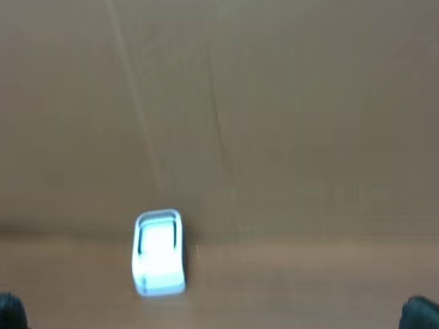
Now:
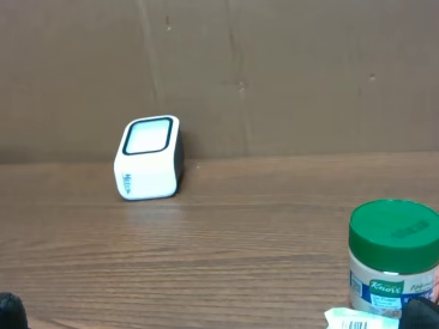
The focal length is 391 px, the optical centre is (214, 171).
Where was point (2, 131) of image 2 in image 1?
[16, 211]
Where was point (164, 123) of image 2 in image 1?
[170, 224]
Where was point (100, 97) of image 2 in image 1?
[108, 192]
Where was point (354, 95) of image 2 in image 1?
[325, 203]
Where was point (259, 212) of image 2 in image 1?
[254, 313]
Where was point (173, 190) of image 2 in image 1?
[182, 289]
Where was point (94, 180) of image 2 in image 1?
[109, 266]
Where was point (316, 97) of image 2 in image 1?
[295, 203]
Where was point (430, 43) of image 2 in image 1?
[384, 171]
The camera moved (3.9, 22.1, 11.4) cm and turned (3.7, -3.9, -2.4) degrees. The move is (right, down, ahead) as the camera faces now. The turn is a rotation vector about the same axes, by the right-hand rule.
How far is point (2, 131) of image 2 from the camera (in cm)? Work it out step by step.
Same point in image 1: (16, 211)
Lens distortion: small
Corrected for the turn = (16, 211) rotated by (-3.7, 3.9, 2.4) degrees = (45, 227)
Shift in y = 227 - 131 = 96 px
Pixels from centre = 227 - 171 = 56 px
Depth = (focal length × move down - pixels from centre × move ahead) / shift = (391 × 22.1 - 56 × 11.4) / 96 = (8641.1 - 638.4) / 96 = 8002.7 / 96 = 83.4 cm
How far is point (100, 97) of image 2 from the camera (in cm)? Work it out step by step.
Same point in image 1: (108, 192)
Lens distortion: small
Corrected for the turn = (108, 192) rotated by (-3.7, 3.9, 2.4) degrees = (134, 213)
Shift in y = 213 - 97 = 116 px
Pixels from centre = 213 - 171 = 42 px
Depth = (focal length × move down - pixels from centre × move ahead) / shift = (391 × 22.1 - 42 × 11.4) / 116 = (8641.1 - 478.8) / 116 = 8162.3 / 116 = 70.4 cm
